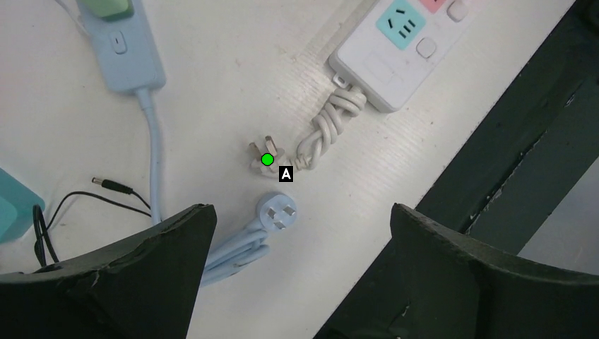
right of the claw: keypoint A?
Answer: no
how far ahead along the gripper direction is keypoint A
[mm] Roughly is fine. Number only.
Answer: 106
